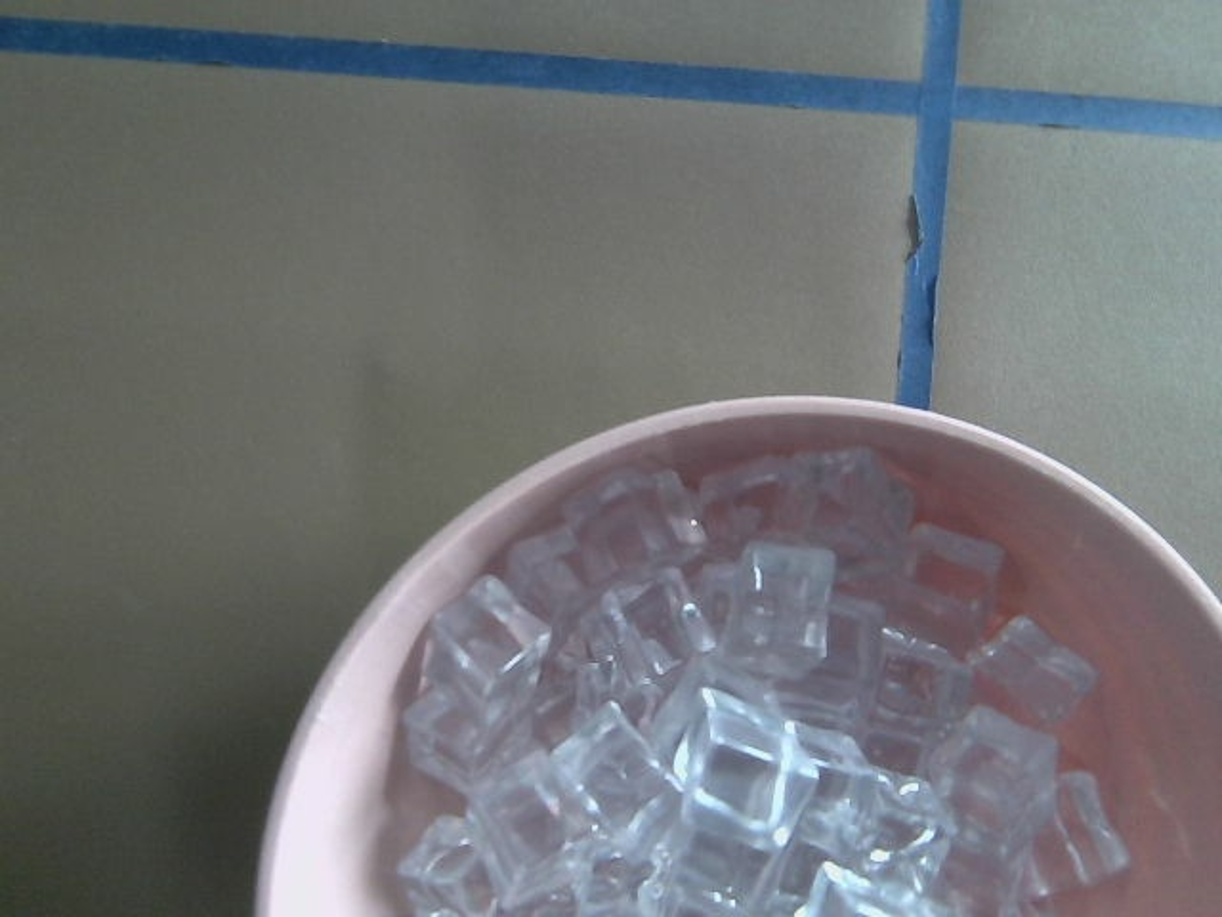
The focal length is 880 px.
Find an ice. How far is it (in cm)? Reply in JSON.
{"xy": [1033, 677], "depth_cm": 21.4}
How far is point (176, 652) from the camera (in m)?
0.262
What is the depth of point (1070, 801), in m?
0.219
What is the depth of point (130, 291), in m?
0.260
